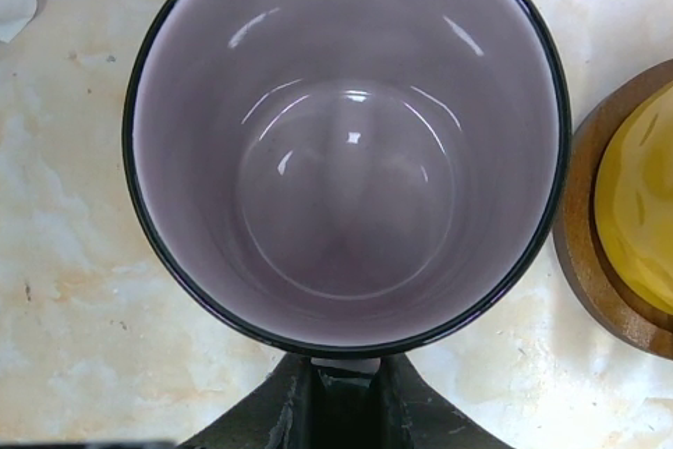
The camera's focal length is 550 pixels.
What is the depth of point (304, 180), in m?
0.17
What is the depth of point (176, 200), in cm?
12.2
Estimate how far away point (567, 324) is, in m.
0.20
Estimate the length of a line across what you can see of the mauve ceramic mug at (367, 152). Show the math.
Real span ≈ 8.7 cm
Endpoints: (124, 152), (566, 152)
Span in pixels = 566 - 124 = 442 px
